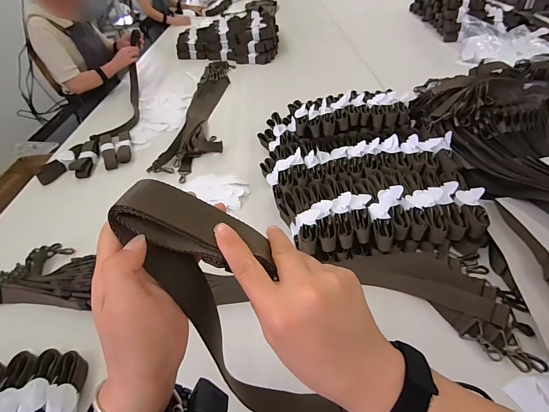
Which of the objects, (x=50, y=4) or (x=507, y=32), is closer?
(x=50, y=4)

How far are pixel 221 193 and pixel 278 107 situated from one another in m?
0.58

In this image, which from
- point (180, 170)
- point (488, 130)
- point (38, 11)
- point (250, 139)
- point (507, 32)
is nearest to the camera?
point (488, 130)

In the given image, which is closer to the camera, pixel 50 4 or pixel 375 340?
pixel 375 340

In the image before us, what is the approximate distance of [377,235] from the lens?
2.094 feet

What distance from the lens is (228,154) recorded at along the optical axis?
104.6 cm

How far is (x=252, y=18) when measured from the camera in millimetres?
1979

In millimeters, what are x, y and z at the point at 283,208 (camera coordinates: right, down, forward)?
(22, 6, 767)

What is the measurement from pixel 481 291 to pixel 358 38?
1.85m

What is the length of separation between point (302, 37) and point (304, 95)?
2.968 feet

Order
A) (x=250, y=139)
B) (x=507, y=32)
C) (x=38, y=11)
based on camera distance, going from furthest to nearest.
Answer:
(x=507, y=32)
(x=38, y=11)
(x=250, y=139)

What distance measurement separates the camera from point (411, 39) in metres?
1.85

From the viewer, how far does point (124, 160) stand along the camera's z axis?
1060mm

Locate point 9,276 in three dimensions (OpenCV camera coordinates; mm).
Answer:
(-556, 148, 666)

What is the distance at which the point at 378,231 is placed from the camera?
0.64 meters

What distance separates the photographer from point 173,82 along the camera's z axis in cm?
160.6

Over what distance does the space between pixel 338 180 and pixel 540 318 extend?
452mm

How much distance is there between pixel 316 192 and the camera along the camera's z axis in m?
0.75

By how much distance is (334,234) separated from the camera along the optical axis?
0.65 meters

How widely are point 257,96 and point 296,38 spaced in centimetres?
89.9

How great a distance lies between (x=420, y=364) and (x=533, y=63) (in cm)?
117.5

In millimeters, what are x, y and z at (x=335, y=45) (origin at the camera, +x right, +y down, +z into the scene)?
(353, -931, 1845)
